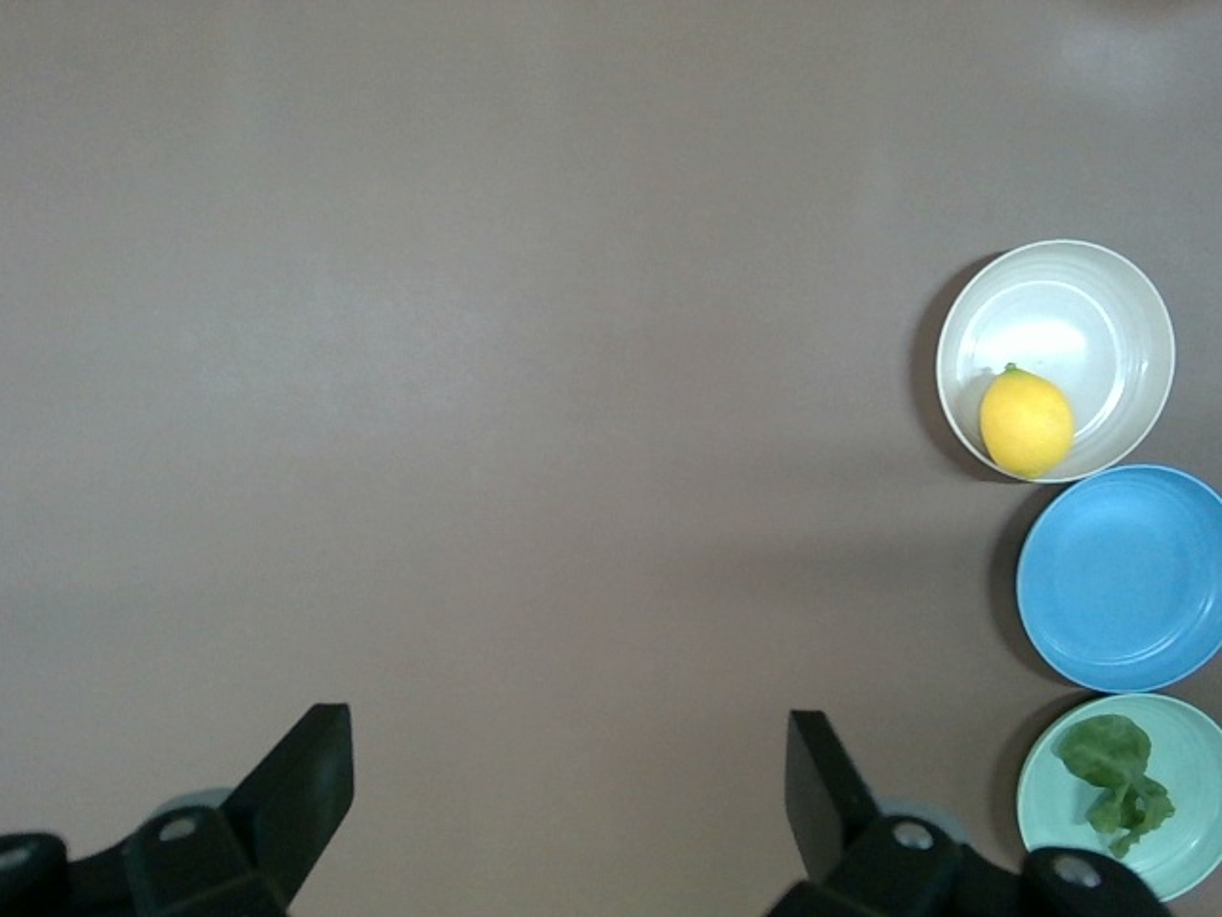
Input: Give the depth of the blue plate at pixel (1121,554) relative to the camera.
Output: ~25.1 in
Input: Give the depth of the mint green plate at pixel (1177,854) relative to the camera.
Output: ~26.2 in
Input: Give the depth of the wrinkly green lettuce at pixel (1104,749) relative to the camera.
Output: ~25.3 in
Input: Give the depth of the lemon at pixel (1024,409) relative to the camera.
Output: ~22.5 in
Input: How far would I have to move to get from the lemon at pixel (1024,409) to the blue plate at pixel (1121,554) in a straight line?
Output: ~7.2 in
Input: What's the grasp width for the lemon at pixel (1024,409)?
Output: ~2.9 in
